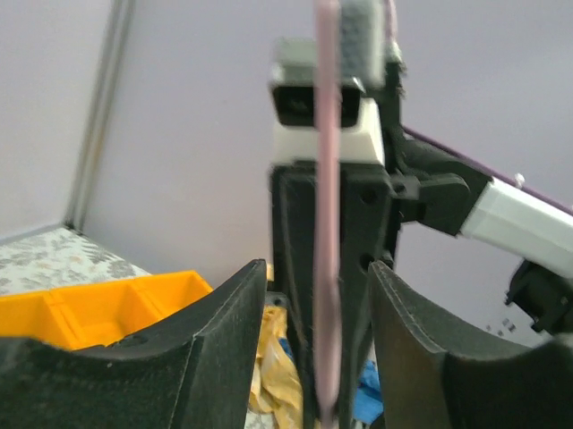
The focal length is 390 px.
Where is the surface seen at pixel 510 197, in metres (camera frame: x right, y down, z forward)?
(0.191, -0.014, 0.309)

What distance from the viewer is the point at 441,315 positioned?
88 millimetres

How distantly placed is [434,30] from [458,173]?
1.546 ft

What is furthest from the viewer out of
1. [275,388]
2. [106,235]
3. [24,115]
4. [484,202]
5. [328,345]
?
[106,235]

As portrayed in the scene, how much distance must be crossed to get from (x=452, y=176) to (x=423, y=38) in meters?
0.475

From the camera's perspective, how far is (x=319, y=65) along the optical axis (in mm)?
169

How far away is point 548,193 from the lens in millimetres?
636

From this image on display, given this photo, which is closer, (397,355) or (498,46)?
(397,355)

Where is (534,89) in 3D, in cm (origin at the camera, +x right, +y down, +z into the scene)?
(42.0, -21.2, 61.2)

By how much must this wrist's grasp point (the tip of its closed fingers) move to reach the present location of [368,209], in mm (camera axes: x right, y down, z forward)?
(28, -23, 37)

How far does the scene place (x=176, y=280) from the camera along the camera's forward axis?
707 mm

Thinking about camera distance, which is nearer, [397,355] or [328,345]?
[397,355]

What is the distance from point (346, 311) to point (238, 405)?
88 mm

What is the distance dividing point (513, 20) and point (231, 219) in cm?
63.4

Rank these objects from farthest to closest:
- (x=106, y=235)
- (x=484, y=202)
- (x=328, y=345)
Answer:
1. (x=106, y=235)
2. (x=484, y=202)
3. (x=328, y=345)

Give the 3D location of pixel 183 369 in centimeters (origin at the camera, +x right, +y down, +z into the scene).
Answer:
(-1.7, 2.5, 6.4)

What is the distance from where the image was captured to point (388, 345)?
10.3 centimetres

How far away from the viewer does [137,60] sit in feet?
2.673

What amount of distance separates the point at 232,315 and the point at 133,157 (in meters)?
0.840

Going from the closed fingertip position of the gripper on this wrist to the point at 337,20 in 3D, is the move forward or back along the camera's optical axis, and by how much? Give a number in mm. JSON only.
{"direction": "forward", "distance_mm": 21}

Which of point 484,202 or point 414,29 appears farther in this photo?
point 414,29

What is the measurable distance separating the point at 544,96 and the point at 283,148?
630 millimetres

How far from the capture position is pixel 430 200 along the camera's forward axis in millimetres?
274

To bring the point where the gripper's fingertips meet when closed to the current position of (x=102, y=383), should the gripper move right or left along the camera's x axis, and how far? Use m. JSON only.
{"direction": "left", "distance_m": 0.034}

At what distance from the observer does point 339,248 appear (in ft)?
0.619

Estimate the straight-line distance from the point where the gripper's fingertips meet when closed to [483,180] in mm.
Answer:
209

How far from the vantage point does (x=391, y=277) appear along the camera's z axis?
4.70 inches
